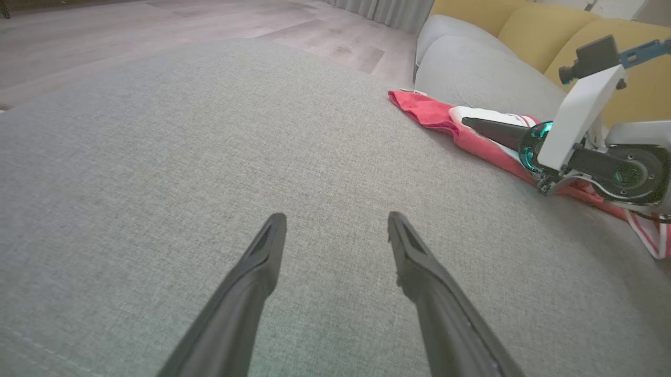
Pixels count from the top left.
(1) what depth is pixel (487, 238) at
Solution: That's 18.9 centimetres.
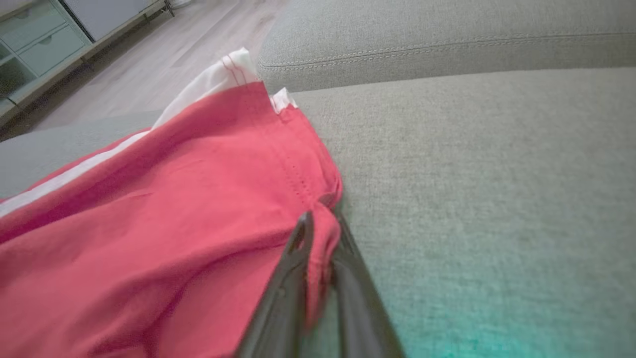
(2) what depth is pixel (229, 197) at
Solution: That's 11.8 centimetres.
